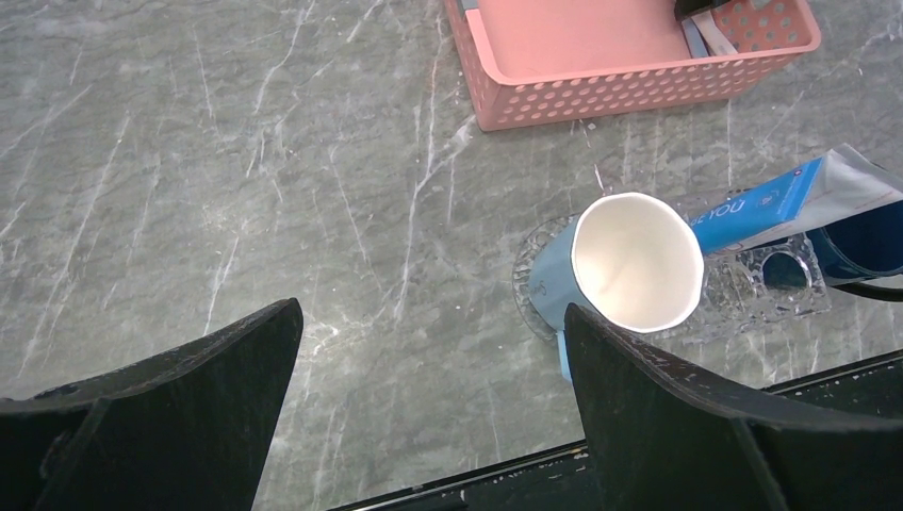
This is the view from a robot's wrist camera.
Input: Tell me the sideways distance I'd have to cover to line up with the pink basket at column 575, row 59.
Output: Best guess: 12 centimeters right.
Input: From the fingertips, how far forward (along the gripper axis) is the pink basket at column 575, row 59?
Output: I'd say 34 centimeters.
